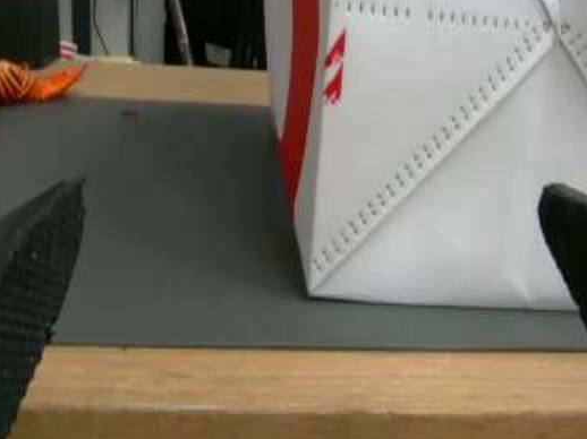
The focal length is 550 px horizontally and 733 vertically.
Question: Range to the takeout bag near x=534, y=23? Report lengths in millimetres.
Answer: 230 millimetres

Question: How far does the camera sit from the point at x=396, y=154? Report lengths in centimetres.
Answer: 23.1 centimetres

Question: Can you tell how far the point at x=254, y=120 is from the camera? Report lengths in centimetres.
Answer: 52.4 centimetres

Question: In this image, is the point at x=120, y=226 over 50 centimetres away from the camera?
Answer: no

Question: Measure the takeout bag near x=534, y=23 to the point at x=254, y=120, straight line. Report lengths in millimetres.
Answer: 325 millimetres

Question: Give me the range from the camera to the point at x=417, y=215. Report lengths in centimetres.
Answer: 23.8 centimetres

